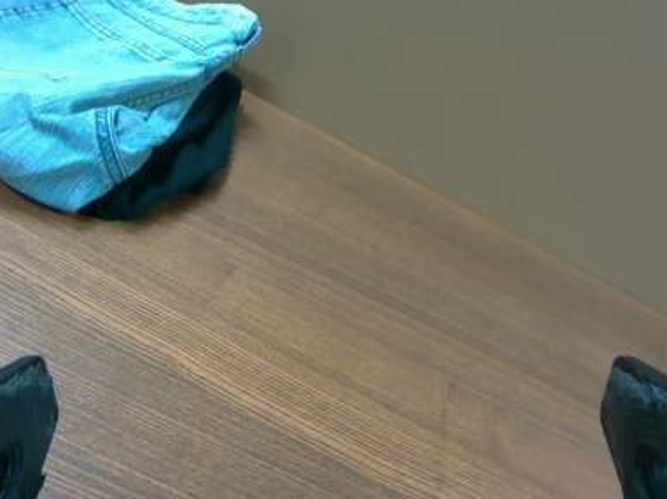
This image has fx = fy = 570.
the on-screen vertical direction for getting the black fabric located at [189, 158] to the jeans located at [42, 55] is up
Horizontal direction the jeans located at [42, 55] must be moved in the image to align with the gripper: right.
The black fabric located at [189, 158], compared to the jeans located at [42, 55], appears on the right side in the image.
